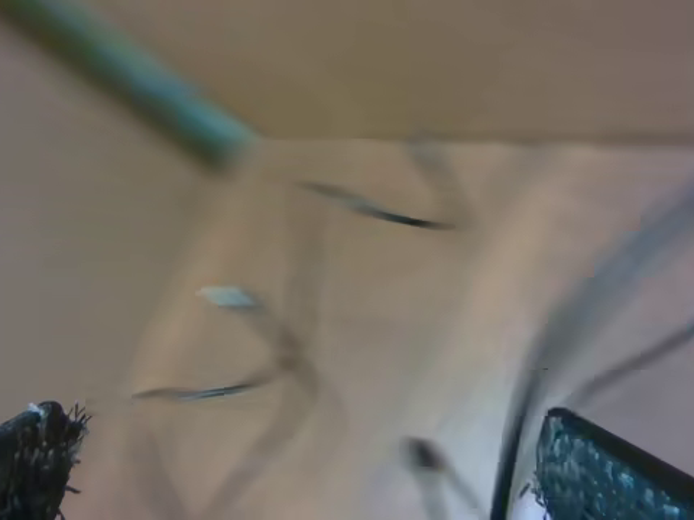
Quick one: depth of the spot at pixel column 652, row 500 in cm? Digits only. -> 6.8
Quick one: depth of the spot at pixel column 255, row 340 in cm? Digits only. -> 46.5
Quick one: depth of the spot at pixel column 174, row 83 in cm? Digits only. -> 53.4
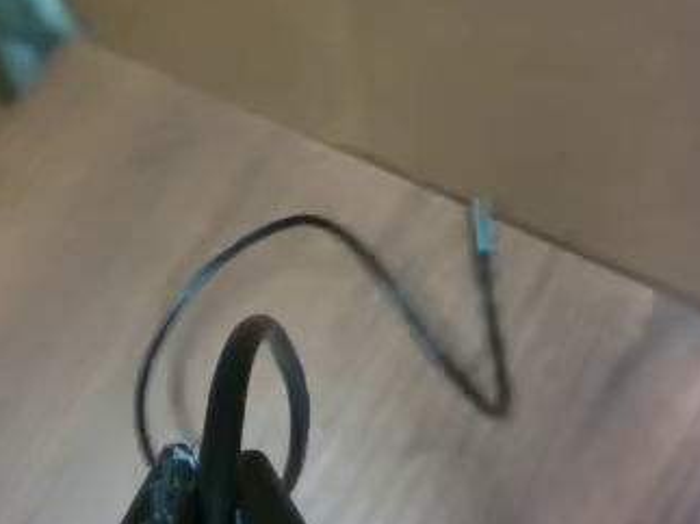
Quick one: depth of the spot at pixel column 486, row 219 in cm? Digits only. -> 37.5
Quick one: depth of the spot at pixel column 490, row 289 in cm? Digits only. -> 36.2
Quick one: depth of the spot at pixel column 180, row 384 in cm? Digits only. -> 35.4
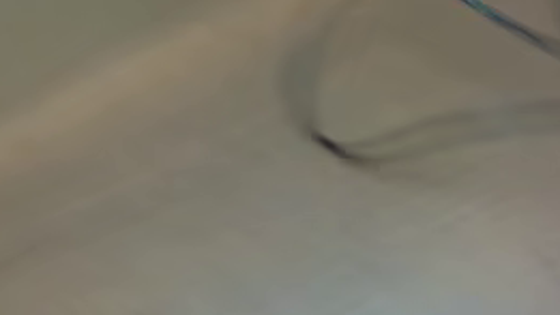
Quick one: depth of the spot at pixel column 258, row 3 in cm? Digits only. -> 61.2
Quick one: depth of the spot at pixel column 348, row 48 in cm? Digits only. -> 55.7
Quick one: depth of the spot at pixel column 479, row 93 in cm? Digits only. -> 50.4
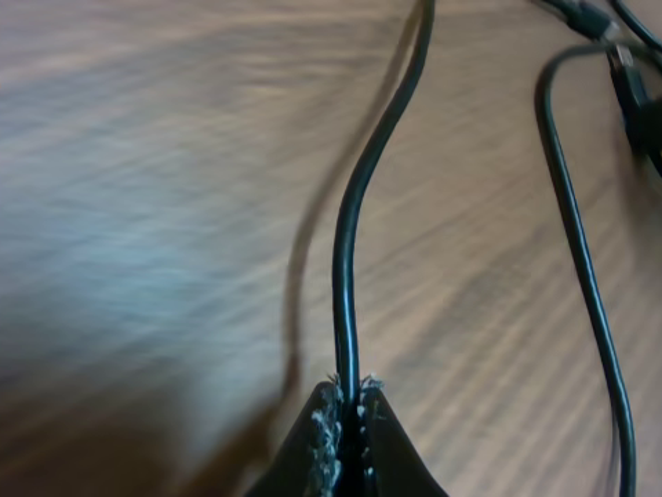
Quick one: depth of the spot at pixel column 76, row 243 in cm? Digits only. -> 10.4
Quick one: depth of the spot at pixel column 344, row 218 in cm? Digits only. -> 13.3
Quick one: depth of the spot at pixel column 455, row 220 in cm? Digits only. -> 15.7
